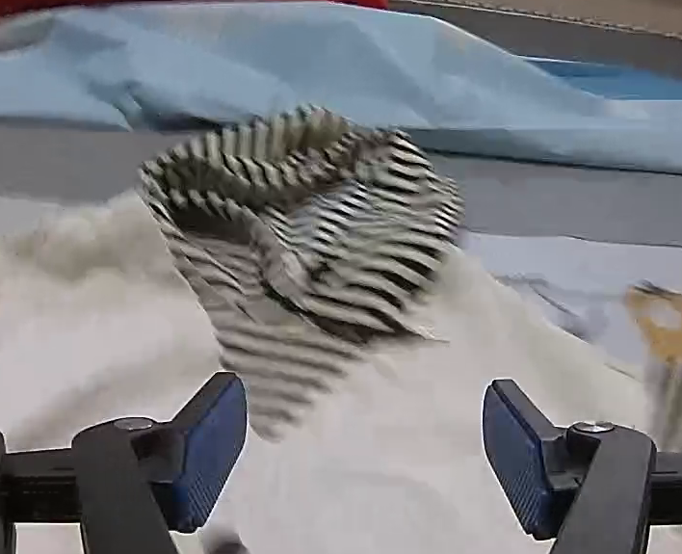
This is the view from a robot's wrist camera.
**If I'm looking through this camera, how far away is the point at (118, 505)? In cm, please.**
7.6 centimeters

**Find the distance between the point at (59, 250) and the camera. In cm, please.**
51.3 centimeters

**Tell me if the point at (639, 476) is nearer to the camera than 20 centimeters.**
yes

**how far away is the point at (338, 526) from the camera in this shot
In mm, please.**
352 millimeters

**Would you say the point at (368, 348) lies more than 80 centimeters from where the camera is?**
no

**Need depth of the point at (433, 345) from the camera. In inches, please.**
19.0 inches

